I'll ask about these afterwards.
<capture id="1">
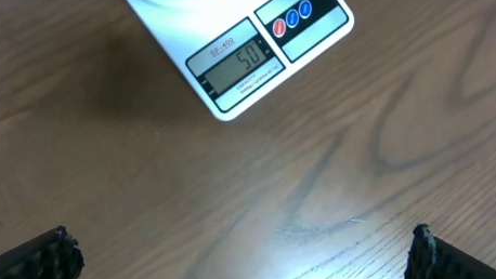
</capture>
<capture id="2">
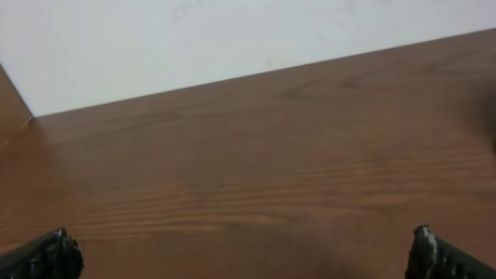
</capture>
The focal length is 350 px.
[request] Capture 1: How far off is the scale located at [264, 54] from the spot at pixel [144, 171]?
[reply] Approx. 14.3 centimeters
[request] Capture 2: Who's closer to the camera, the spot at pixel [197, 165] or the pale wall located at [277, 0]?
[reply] The spot at pixel [197, 165]
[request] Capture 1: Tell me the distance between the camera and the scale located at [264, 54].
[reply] Approx. 29.8 centimeters
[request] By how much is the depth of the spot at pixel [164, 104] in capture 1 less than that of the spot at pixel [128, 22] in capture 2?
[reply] 27.6 centimeters
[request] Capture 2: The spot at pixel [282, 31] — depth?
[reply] Approx. 57.1 centimeters
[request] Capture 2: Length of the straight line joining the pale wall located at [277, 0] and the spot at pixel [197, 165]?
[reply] Approx. 29.9 centimeters
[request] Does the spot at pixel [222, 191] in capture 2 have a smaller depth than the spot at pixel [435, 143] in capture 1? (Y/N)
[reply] N
